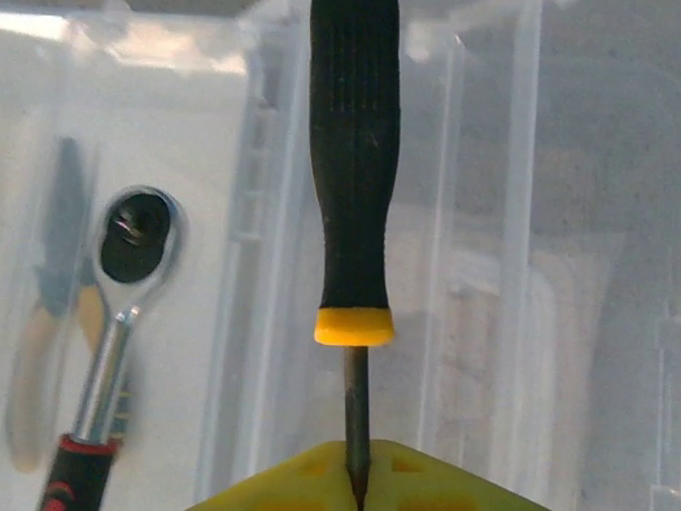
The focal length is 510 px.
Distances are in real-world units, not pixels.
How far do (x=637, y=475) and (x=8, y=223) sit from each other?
0.333m

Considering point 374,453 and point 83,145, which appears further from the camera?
point 83,145

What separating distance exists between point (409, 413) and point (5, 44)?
24.1cm

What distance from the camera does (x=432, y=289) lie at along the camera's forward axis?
24.6cm

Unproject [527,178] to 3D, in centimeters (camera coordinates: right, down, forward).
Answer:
(9.3, -3.8, 25.3)

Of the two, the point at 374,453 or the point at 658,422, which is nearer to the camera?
the point at 374,453

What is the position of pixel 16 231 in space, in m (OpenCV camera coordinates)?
(-0.166, -0.012, 0.264)

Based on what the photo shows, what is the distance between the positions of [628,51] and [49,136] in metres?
0.305

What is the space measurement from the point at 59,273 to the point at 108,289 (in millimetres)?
111

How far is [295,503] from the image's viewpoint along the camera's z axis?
0.070 m

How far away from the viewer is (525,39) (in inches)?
10.51

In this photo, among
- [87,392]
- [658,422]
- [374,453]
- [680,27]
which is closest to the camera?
[374,453]

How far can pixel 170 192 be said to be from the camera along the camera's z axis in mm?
263

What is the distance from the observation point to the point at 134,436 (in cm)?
24.2

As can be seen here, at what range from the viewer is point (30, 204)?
26.6 centimetres

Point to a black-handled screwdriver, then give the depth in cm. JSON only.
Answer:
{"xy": [353, 158], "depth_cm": 7.9}

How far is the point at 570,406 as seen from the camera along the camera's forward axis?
232 millimetres

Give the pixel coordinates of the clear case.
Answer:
(586, 289)

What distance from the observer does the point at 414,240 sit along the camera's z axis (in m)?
0.251
